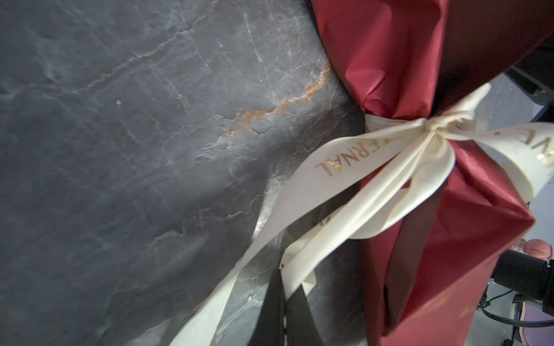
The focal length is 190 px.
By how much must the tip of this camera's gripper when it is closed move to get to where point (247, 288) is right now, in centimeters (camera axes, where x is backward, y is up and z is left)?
(-2.3, -1.5, 1.9)

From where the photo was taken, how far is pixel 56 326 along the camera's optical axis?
0.076 meters

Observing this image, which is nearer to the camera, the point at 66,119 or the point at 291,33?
the point at 66,119

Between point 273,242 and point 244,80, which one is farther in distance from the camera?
point 273,242

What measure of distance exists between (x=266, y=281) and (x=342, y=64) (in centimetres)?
13.6

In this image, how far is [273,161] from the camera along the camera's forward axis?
0.116m

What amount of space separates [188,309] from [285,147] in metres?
0.097

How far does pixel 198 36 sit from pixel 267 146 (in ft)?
0.193

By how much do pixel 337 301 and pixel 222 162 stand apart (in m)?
0.143

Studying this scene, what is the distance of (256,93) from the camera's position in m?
0.106

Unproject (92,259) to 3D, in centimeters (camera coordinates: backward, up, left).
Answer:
(-7.9, -3.4, 7.7)

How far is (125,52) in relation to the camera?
77 mm

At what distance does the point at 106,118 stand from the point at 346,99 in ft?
0.441

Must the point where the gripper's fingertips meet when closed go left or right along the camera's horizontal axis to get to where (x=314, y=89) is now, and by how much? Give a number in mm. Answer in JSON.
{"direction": "right", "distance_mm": 23}

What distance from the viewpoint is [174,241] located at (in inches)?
3.70

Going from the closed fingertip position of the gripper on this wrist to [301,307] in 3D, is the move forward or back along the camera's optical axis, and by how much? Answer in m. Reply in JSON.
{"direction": "back", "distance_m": 0.026}

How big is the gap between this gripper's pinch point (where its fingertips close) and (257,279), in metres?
0.031

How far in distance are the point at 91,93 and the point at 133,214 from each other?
4.7 cm

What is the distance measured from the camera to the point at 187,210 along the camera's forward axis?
9.5 cm

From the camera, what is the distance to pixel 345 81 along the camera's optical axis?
127 millimetres

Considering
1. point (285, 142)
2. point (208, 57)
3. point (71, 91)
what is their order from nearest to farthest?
1. point (71, 91)
2. point (208, 57)
3. point (285, 142)

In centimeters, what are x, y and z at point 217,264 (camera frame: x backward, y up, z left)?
(-10.6, -4.8, 3.4)

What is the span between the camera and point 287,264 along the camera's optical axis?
8.7 cm

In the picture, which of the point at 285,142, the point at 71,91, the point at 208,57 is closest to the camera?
the point at 71,91

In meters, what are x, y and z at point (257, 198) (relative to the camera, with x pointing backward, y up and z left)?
(-0.113, -0.015, 0.013)

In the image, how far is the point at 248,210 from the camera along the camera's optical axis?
0.111m

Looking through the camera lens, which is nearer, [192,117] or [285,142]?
[192,117]
